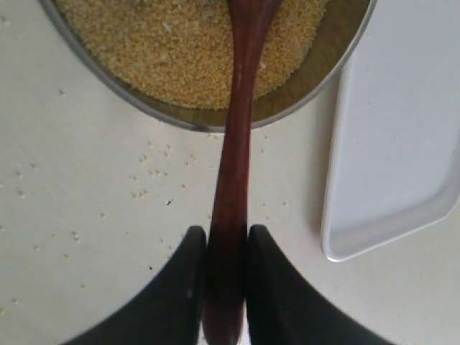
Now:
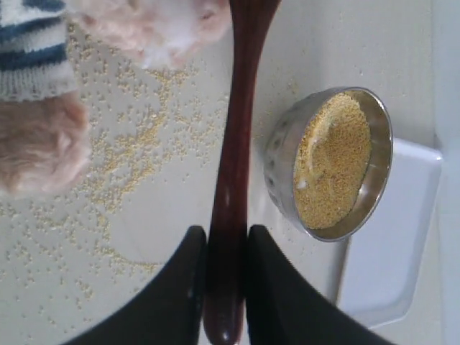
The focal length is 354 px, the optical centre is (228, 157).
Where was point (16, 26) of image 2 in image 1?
out of view
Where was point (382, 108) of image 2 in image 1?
out of view
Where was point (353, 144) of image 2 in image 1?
out of view
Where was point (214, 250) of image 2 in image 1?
on the gripper
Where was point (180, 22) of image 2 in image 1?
out of view
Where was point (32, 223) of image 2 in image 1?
out of view
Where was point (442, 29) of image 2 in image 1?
out of view
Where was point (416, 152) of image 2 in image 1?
out of view
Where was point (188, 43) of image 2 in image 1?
out of view
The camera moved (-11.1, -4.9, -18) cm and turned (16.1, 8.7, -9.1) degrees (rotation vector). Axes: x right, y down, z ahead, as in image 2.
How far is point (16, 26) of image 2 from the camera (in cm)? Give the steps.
Match in image 1: out of view, so can't triangulate
Depth ≈ 13.9 cm
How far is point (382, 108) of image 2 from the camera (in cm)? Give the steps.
Match in image 1: out of view, so can't triangulate
Depth ≈ 32.4 cm
